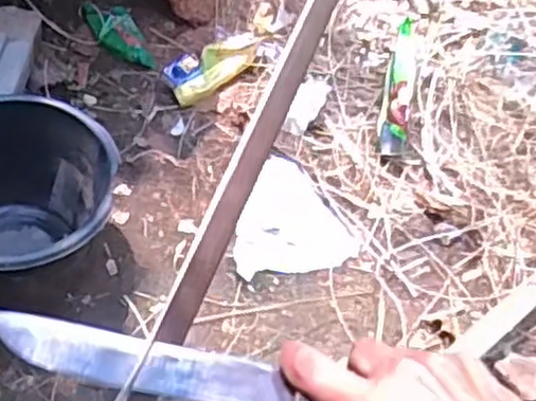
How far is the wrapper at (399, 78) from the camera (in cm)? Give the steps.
Edge pixels: (408, 17), (389, 156)
Physical size ≈ 24.6 cm
Apparent size = √((408 - 389)² + (156 - 17)²) = 140 px
Focal length ≈ 760 px
Distance from the camera = focal length · physical size / apparent size = 760 · 24.6 / 140 = 133.5 cm
